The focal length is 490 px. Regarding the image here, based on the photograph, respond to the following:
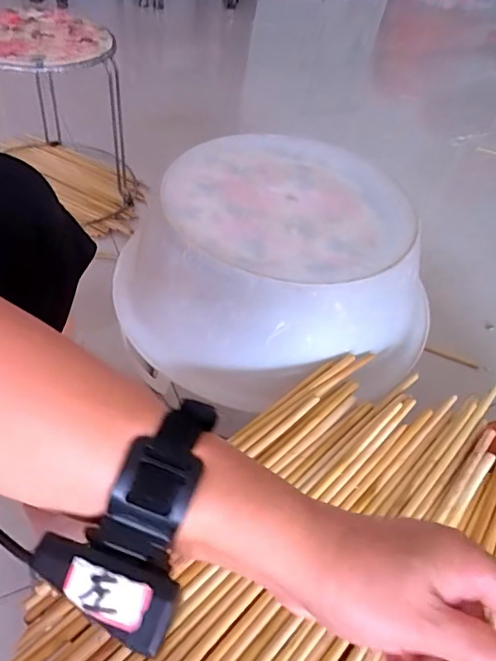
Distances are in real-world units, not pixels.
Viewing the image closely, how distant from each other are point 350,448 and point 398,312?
0.215 meters

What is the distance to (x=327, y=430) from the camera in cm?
51.7

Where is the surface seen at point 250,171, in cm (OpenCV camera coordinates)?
(0.4, -22.9, 71.1)

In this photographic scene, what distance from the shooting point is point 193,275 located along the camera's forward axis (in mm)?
574

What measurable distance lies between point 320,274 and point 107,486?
15.45 inches

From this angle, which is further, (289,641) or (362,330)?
(362,330)

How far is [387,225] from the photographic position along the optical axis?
2.125 ft

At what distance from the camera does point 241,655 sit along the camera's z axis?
1.192ft

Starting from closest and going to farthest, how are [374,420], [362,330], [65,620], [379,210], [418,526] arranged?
[418,526] < [65,620] < [374,420] < [362,330] < [379,210]

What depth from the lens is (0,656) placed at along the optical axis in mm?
555

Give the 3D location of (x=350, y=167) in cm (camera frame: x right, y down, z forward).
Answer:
(16.0, -25.4, 76.8)

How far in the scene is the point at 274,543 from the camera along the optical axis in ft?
0.740

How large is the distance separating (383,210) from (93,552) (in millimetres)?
581

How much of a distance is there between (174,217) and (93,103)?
624 millimetres

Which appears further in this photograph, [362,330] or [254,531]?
[362,330]

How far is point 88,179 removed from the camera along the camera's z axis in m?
1.180

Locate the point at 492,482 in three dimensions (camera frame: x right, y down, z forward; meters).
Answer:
(0.240, 0.149, 0.486)

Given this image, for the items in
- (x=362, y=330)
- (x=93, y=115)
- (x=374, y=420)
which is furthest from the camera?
(x=93, y=115)

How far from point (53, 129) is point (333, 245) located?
1.031 m

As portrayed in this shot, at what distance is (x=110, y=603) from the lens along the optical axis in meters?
0.217

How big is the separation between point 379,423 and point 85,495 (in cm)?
36.0

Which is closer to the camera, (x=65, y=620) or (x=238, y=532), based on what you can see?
(x=238, y=532)

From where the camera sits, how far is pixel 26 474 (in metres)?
0.226
